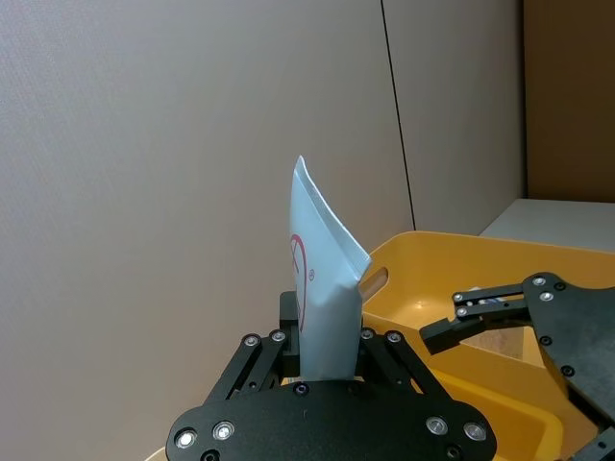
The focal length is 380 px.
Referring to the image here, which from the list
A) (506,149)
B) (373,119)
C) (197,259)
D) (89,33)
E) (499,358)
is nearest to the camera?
(89,33)

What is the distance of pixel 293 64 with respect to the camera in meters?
0.40

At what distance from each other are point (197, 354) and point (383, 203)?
0.32 m

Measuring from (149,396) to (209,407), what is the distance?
0.25 metres

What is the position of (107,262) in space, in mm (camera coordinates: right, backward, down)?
(-157, -295, 24)

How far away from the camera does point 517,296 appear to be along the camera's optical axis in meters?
0.21

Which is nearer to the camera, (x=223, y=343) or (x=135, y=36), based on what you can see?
(x=135, y=36)

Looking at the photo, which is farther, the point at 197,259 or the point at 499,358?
the point at 197,259

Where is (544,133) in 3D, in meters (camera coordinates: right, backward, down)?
(0.522, -0.823, -0.216)

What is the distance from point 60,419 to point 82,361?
4.5cm

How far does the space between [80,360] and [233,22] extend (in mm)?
315

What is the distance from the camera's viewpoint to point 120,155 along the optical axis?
292 millimetres

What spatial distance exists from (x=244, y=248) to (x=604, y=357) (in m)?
0.30

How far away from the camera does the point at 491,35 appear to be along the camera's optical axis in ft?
2.27

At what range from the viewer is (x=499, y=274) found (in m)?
0.50

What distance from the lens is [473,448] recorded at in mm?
107

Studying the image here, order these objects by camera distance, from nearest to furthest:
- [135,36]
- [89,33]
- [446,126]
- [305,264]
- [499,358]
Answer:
1. [305,264]
2. [89,33]
3. [135,36]
4. [499,358]
5. [446,126]

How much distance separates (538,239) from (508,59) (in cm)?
36.7

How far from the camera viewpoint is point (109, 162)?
287 millimetres

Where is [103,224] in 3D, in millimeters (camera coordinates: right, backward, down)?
(-157, -290, -6)

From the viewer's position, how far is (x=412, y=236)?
562 millimetres

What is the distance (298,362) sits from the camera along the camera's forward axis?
15.0 centimetres

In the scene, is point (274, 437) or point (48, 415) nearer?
point (274, 437)
